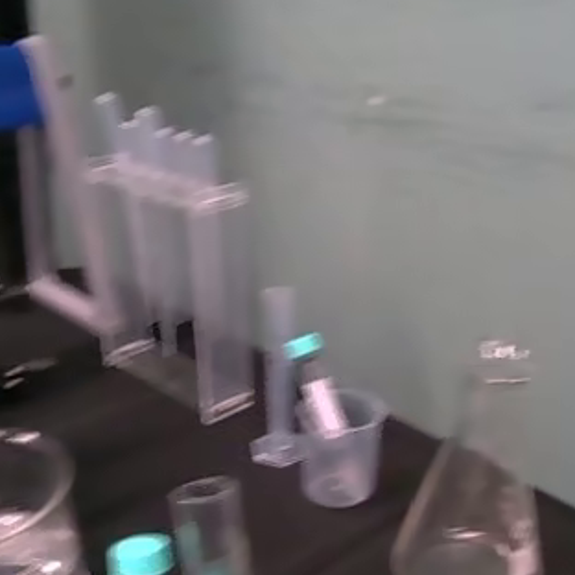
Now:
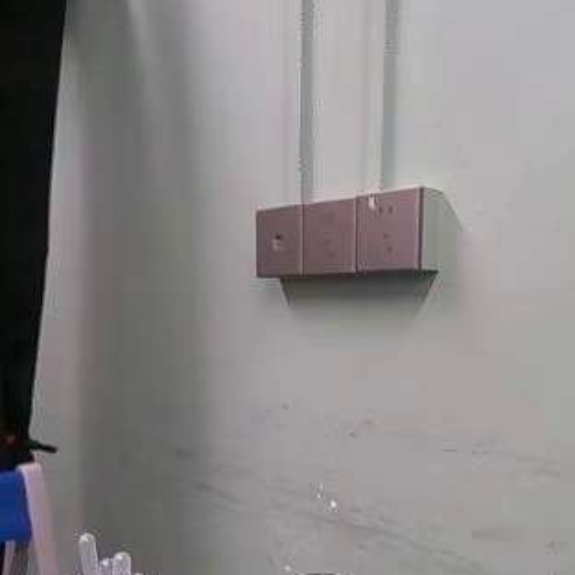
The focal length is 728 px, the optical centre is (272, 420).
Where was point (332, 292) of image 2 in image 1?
out of view
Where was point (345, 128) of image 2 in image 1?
out of view
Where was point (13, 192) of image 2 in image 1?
out of view
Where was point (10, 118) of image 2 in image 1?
out of view
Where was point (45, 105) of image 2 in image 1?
out of view
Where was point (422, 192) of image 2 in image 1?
out of view
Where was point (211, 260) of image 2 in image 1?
out of view
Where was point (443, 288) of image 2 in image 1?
out of view
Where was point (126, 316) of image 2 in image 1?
out of view
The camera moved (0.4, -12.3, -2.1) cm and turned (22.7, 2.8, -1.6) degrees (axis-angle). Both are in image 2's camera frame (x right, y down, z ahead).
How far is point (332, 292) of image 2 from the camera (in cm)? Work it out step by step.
In image 1: out of view, so can't triangulate
Depth by eye ≈ 90.3 cm
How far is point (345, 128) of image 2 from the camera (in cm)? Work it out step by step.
In image 1: out of view, so can't triangulate
Depth by eye ≈ 86.4 cm
